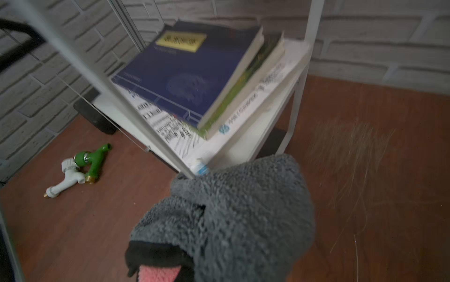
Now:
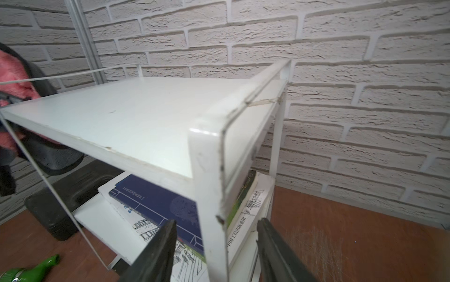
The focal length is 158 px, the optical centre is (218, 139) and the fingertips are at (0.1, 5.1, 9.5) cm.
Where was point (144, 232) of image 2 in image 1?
[146, 113]
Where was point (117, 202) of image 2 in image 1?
[122, 89]
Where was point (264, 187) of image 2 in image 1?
[293, 57]
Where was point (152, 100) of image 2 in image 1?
out of view
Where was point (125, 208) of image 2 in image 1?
[129, 94]
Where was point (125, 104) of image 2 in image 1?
out of view
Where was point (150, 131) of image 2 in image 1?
out of view
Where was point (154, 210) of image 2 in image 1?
[150, 90]
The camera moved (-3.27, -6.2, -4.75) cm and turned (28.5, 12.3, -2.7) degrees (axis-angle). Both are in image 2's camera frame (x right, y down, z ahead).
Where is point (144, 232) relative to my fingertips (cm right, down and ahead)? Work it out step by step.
In image 1: (146, 113)
Lens distortion: small
Corrected for the turn = (146, 113) rotated by (-28.5, -12.3, 2.7) degrees = (95, 191)
Parallax in x = 95 - 144 = -49 px
Pixels from centre = 95 - 218 = -123 px
Depth = (focal length * move right - pixels from centre * move ahead) / parallax = (158 * (-3.27) - (-123) * (-4.75)) / (-49) = (-516.66 - 584.25) / (-49) = -1100.91 / (-49) = 22.5 cm
Right of the camera: about -10.6 cm
Down from the camera: about 12.3 cm
From the fingertips = (right, down, depth) - fingertips = (-10.6, 12.3, 22.5) - (0.1, 5.1, 9.5) = (-10.7, 7.2, 13.0) cm
If I closed now, would that point be between the fingertips? no
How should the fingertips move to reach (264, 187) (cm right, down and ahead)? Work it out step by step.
In image 1: (293, 57)
Lens distortion: small, but non-square pixels can throw off triangulation
Depth: about 26.6 cm
Right of the camera: about 7.8 cm
Down from the camera: about 7.5 cm
From the fingertips = (right, down, depth) - fingertips = (7.8, 7.5, 26.6) - (0.1, 5.1, 9.5) = (7.7, 2.4, 17.1) cm
If I closed now, would that point be between the fingertips? no
